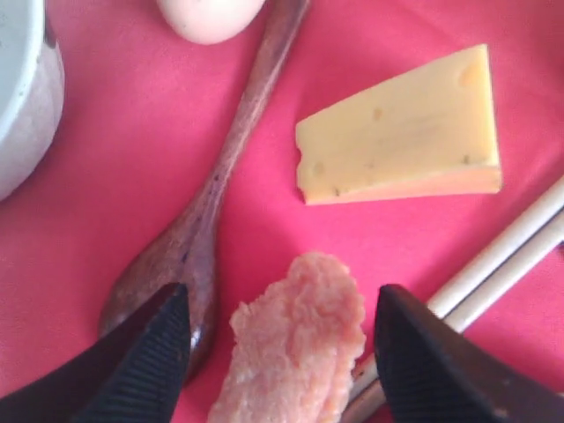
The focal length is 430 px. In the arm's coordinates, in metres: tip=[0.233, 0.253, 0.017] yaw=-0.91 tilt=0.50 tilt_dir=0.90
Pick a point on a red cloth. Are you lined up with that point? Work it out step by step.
Red cloth: at (153, 96)
Where the gripper would land: (289, 311)
Error right in the picture ≈ -0.058 m
Error up in the picture ≈ 0.078 m
Picture right, in the arm's axes = (cos(yaw), sin(yaw)) = (cos(-0.91), sin(-0.91)) = (0.614, -0.790)
Picture up, in the arm's axes = (-sin(yaw), cos(yaw)) = (0.790, 0.614)
Move = error right * picture right + error up * picture up = -0.058 * (0.614, -0.790) + 0.078 * (0.790, 0.614) = (0.026, 0.094) m
Target = tip + move = (0.233, 0.253) + (0.026, 0.094) = (0.259, 0.347) m
Length of the move = sqrt(0.026^2 + 0.094^2) = 0.098 m
Lined up (within 0.02 m)? 0.098 >= 0.02, so no
